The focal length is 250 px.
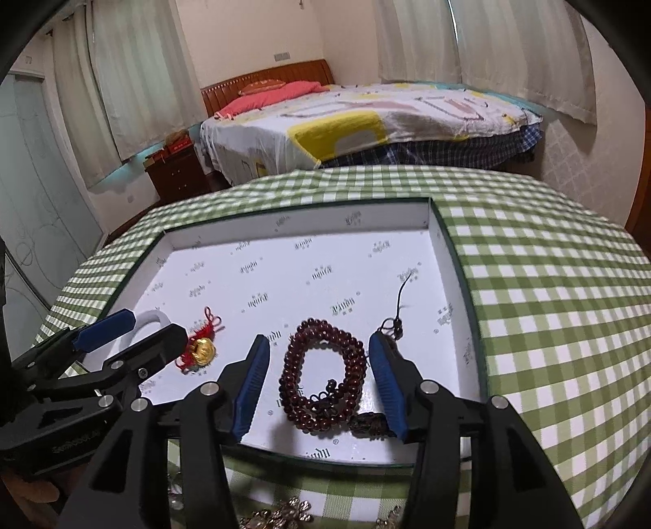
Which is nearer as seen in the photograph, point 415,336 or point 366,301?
point 415,336

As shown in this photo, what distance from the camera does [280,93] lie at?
61.97 inches

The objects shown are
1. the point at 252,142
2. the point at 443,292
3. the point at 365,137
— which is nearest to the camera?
the point at 443,292

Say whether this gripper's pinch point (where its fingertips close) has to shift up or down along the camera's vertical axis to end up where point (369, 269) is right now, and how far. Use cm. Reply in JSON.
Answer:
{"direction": "up", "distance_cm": 4.5}

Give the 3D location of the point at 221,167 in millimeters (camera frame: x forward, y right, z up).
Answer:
(1390, -609, 711)

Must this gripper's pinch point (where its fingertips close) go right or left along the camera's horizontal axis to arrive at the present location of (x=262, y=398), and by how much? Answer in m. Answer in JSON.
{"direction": "left", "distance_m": 0.036}

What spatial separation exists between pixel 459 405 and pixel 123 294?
1.018 feet

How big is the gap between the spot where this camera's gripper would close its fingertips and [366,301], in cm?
6.4

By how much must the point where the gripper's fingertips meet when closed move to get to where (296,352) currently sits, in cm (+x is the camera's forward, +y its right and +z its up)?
(2.6, -1.4, -1.0)

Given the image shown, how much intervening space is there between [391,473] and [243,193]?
1.363 feet

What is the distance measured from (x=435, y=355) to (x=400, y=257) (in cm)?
9.3

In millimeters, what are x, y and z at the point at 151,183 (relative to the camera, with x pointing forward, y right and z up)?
(1865, -1587, 912)

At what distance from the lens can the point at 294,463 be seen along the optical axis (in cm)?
11.1

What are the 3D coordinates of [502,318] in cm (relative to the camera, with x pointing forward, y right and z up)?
(14.2, 13.3, -2.8)

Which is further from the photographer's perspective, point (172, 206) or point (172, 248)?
point (172, 206)

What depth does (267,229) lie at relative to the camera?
0.259 m

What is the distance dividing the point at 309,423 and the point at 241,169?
92.8 cm

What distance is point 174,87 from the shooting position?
1412mm

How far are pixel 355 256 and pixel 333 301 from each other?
0.051 metres

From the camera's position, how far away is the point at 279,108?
1144mm

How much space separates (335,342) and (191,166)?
2122mm

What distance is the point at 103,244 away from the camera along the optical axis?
1677 millimetres

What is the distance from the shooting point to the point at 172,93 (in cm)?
144.4

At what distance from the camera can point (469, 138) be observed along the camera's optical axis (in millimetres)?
581

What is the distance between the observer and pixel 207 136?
1.520 m

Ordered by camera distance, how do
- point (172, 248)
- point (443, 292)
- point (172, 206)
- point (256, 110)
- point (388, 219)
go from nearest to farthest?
1. point (443, 292)
2. point (388, 219)
3. point (172, 248)
4. point (172, 206)
5. point (256, 110)

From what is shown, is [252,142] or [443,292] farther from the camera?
[252,142]
